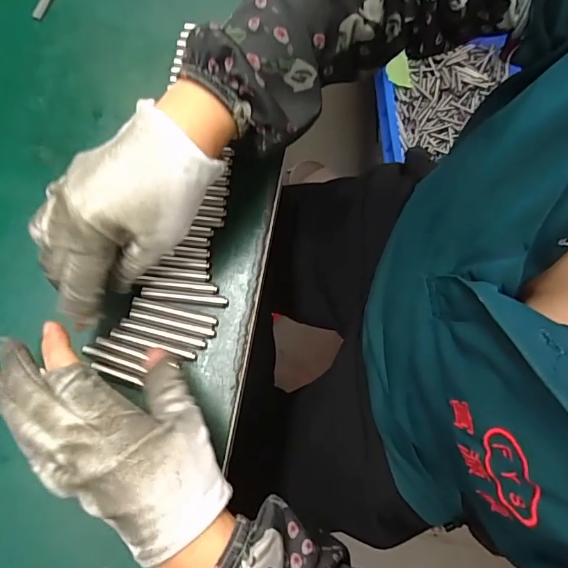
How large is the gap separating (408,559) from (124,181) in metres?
0.457

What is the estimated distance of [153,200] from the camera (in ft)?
0.785

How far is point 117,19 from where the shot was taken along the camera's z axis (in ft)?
1.256

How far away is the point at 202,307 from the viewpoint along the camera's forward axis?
1.034 feet

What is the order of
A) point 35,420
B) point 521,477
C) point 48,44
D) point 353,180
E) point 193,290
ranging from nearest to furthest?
point 521,477 → point 35,420 → point 193,290 → point 48,44 → point 353,180

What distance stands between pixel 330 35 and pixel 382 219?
0.722 ft

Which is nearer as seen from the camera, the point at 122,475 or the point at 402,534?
the point at 122,475

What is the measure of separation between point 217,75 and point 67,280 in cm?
13.6

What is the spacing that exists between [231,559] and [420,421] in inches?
6.32

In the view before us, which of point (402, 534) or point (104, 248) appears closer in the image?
point (104, 248)

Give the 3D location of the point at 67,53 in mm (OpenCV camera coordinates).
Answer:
(-172, -183, 364)

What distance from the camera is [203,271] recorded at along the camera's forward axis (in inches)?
12.44

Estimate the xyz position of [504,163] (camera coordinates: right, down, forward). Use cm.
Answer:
(11.4, -6.3, 23.8)

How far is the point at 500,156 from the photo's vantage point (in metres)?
0.242

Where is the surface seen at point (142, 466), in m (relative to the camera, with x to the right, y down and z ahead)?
(-0.073, 0.094, 0.235)

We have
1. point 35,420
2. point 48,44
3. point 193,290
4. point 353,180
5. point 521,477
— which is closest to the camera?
point 521,477

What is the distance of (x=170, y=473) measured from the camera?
0.239m

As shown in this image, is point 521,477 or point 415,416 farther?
point 415,416

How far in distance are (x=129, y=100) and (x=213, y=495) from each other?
0.299 m

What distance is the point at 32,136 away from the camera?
346mm

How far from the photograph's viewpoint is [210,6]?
406 millimetres

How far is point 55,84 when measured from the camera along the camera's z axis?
35.4cm

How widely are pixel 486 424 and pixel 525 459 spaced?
0.024m
